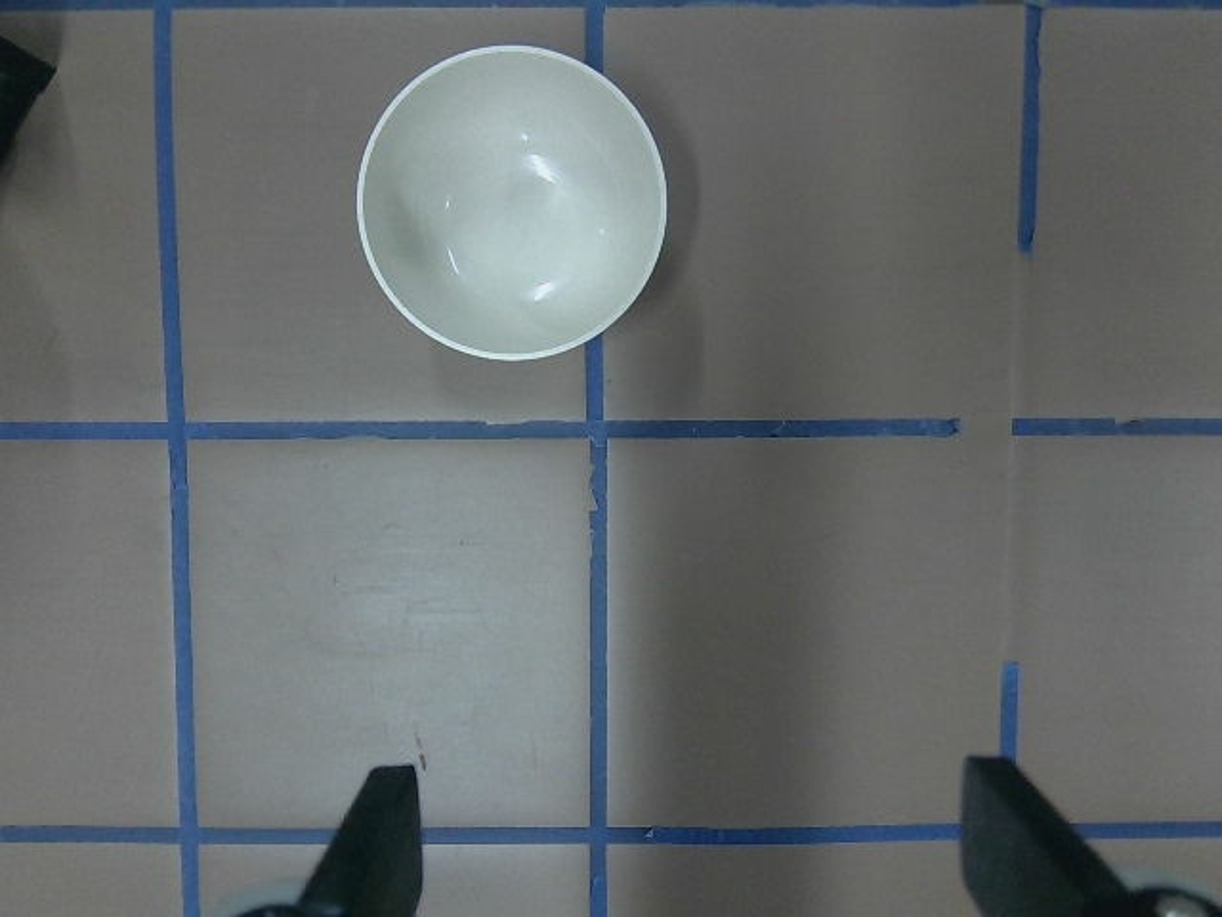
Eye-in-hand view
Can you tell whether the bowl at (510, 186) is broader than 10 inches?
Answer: nope
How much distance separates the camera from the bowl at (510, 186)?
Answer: approx. 19.5 inches
